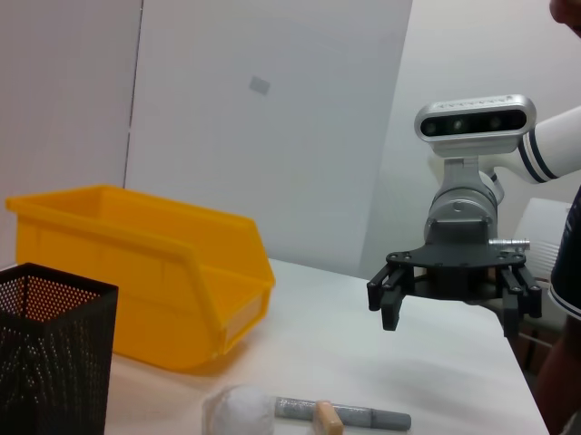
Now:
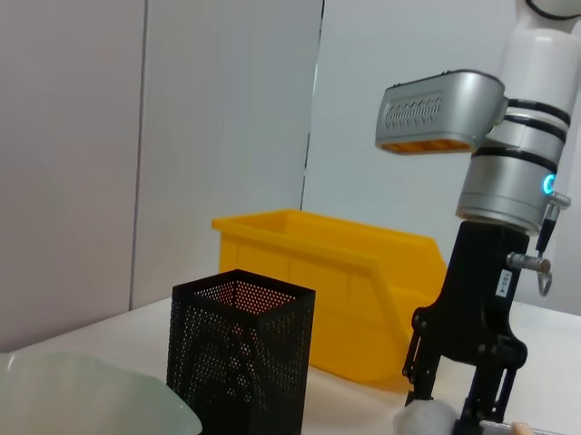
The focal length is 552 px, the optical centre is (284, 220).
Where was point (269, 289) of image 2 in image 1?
[67, 284]
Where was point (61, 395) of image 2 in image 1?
out of view
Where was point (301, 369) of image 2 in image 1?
[103, 370]
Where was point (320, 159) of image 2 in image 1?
[146, 127]
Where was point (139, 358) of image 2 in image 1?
out of view
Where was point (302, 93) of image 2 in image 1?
[125, 56]
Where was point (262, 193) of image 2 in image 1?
[78, 164]
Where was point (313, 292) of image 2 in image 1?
[117, 289]
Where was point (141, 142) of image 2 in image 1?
out of view
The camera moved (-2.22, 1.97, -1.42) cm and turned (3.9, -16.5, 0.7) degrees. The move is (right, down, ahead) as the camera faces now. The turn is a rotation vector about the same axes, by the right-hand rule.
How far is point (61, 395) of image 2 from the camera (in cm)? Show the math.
Same point in image 1: out of view, so can't triangulate
Estimated depth ~ 36.0 cm
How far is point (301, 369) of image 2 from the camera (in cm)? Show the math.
Same point in image 1: (103, 370)
Lens distortion: small
Corrected for the turn = (103, 370) rotated by (-3.9, 16.5, -0.7) degrees = (268, 404)
Shift in y = 404 - 369 = 35 px
Pixels from centre = 404 - 220 = 184 px
Depth = (focal length * move down - pixels from centre * move ahead) / shift = (552 * 1.97 - 184 * (-1.42)) / 35 = (1087.44 - (-261.28)) / 35 = 1348.72 / 35 = 38.5 cm
